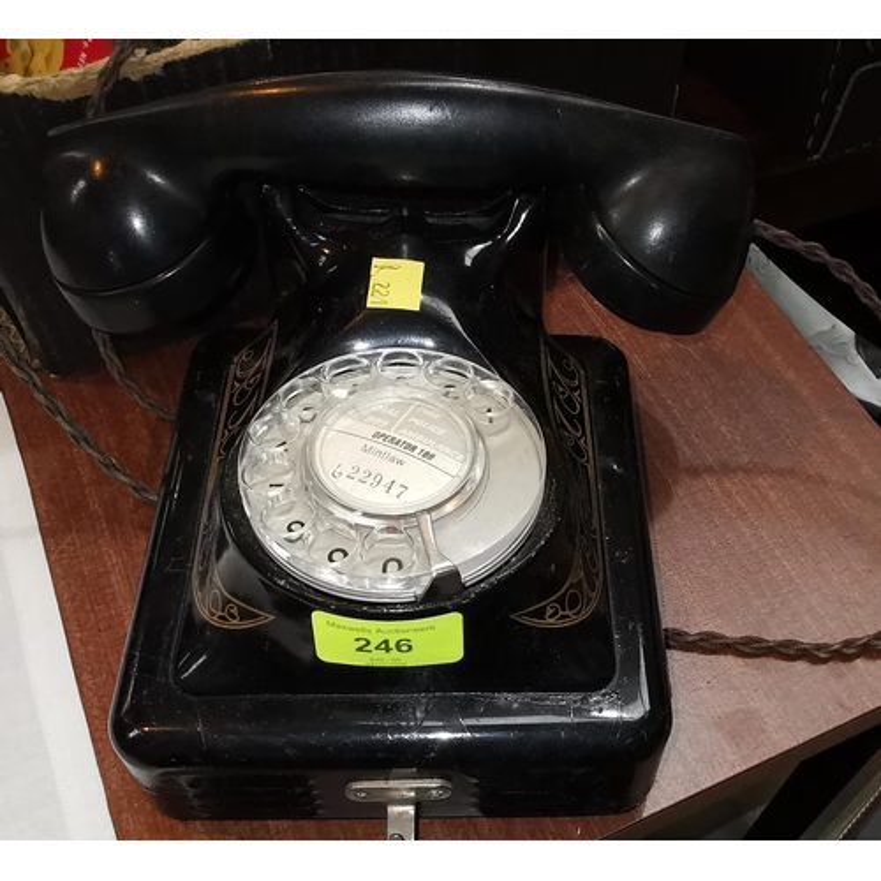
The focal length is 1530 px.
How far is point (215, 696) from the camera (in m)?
0.388
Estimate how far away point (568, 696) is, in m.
0.386
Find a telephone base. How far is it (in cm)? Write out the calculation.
Position in the image: (407, 723)
Endpoints: (122, 675), (661, 644)
Span in pixels = √((661 - 122)² + (675 - 644)²) = 540 px
Actual span ≈ 13.8 cm
Distance = focal length × actual span / span in pixels = 1530 × 13.8 / 540 = 39.1 cm
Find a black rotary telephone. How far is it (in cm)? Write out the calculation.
Position in the image: (397, 437)
Endpoints: (392, 78), (402, 834)
Span in pixels = √((402 - 392)² + (834 - 78)²) = 756 px
Actual span ≈ 19.9 cm
Distance = focal length × actual span / span in pixels = 1530 × 19.9 / 756 = 40.3 cm
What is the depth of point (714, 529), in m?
0.469
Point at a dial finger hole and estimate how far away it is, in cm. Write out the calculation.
Position in the image: (388, 552)
Endpoints: (362, 548), (414, 555)
Span in pixels = √((414 - 362)² + (555 - 548)²) = 52 px
Actual span ≈ 1.4 cm
Distance = focal length × actual span / span in pixels = 1530 × 1.4 / 52 = 41.2 cm
